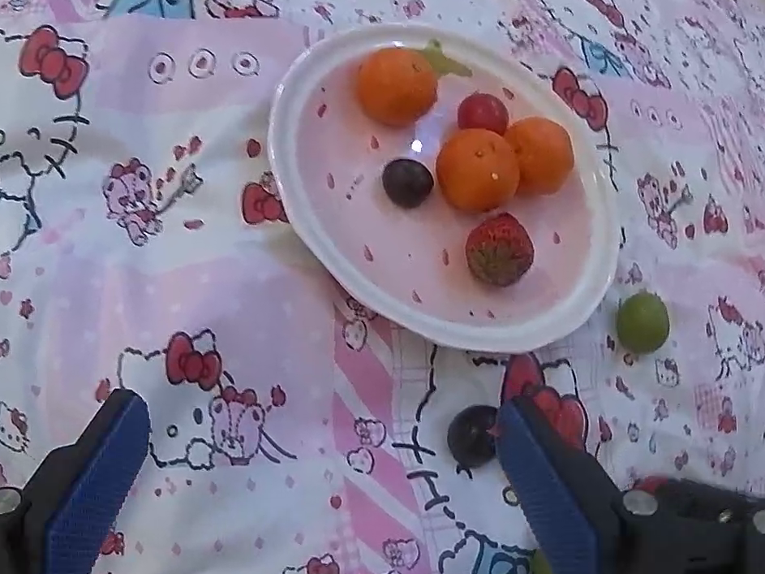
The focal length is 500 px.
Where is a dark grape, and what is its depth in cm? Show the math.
Position in the image: (405, 177)
Endpoints: (382, 183), (433, 183)
Size in the image = 433 − 382 = 51 px
Physical size ≈ 2.6 cm
Depth = focal length × physical size ÷ size in the image = 500 × 2.6 ÷ 51 = 25.5 cm
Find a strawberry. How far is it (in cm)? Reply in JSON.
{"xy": [500, 251], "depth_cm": 21.8}
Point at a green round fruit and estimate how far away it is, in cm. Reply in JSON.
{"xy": [643, 317], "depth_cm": 22.4}
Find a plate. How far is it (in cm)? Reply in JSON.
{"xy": [400, 261], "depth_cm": 23.5}
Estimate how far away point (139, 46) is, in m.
0.232
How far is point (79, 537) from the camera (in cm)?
7.0
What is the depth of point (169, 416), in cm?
17.4
